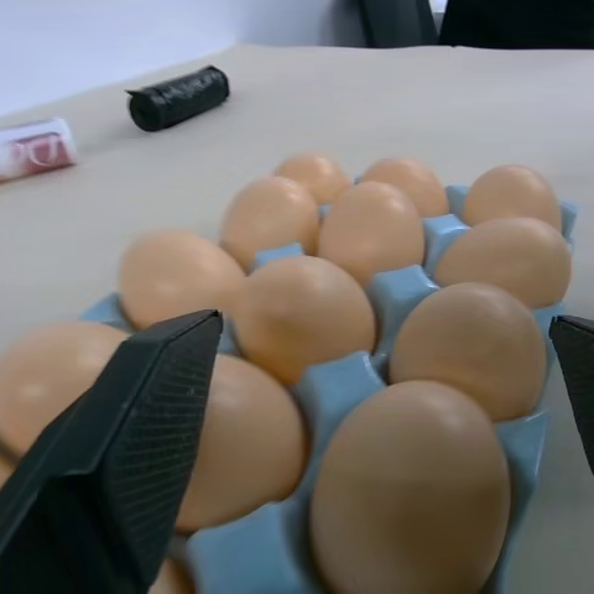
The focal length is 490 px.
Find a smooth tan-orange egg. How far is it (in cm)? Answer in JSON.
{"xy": [306, 314], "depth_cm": 13.8}
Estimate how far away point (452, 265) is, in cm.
17.4
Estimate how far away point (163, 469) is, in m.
0.071
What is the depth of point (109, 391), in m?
0.065
